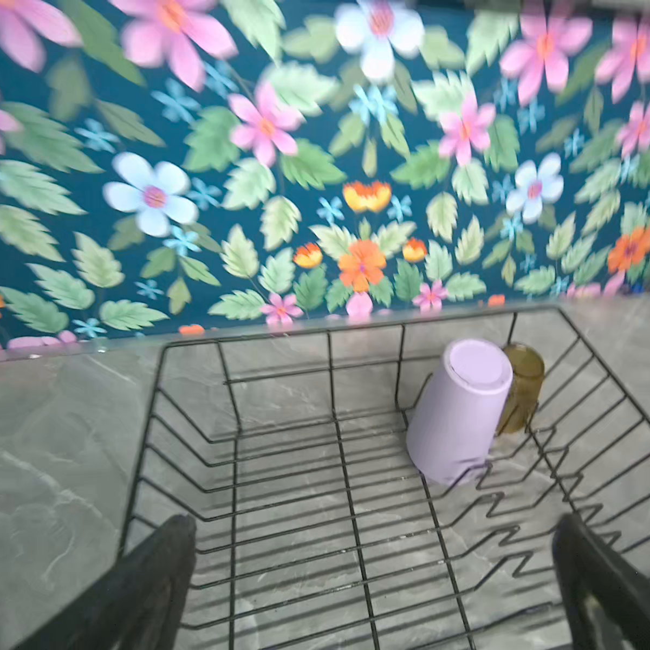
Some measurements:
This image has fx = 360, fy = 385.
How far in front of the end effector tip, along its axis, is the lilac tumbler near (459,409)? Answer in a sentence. For the fingertips to be even with the lilac tumbler near (459,409), the arm must advance 18.2 centimeters.
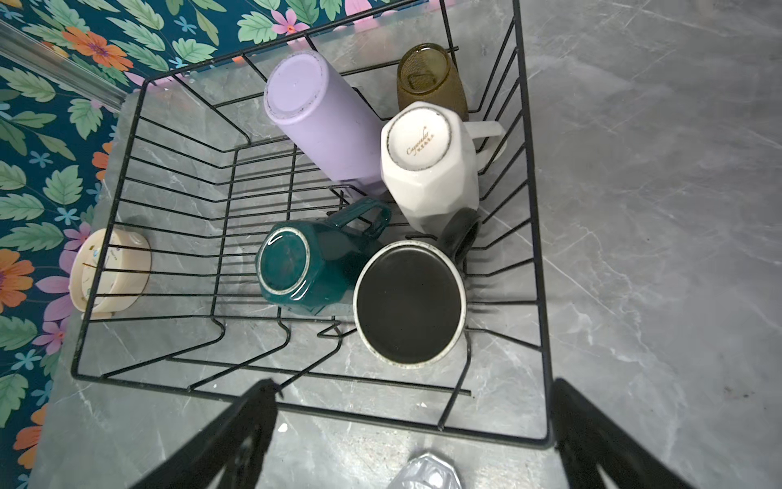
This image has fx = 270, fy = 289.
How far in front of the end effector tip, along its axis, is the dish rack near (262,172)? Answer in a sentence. For the fingertips to be even with the dish rack near (262,172), the arm must advance 35.2 centimeters.
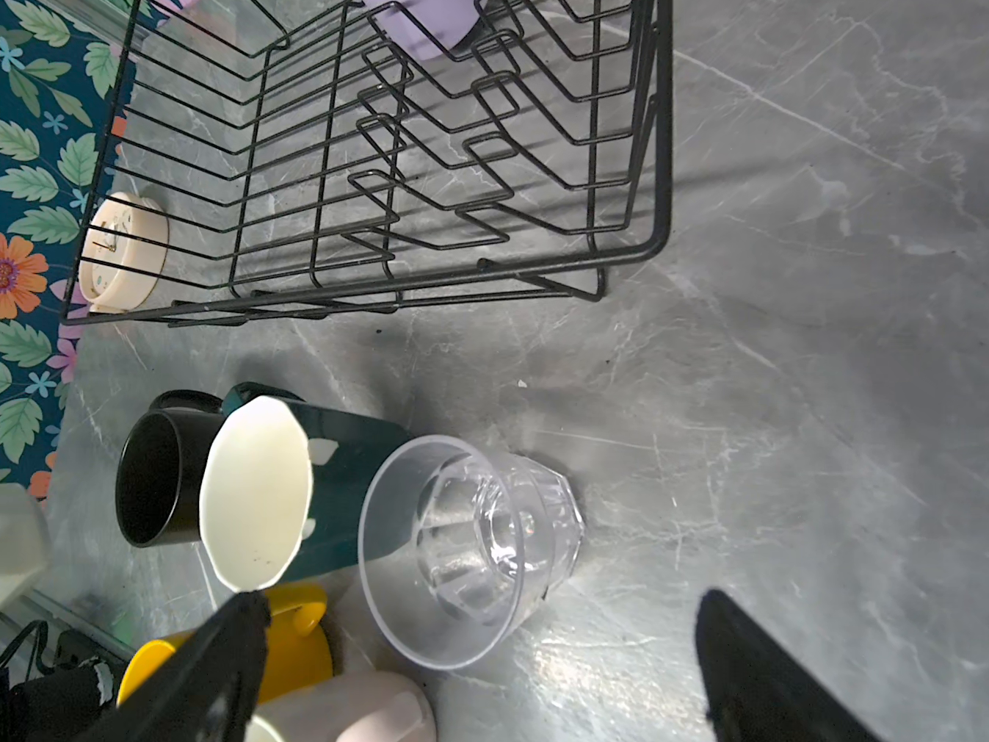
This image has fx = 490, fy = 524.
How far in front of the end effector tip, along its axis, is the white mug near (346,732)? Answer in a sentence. For the fingertips to be even with the white mug near (346,732), the arm must advance 5.4 centimeters.
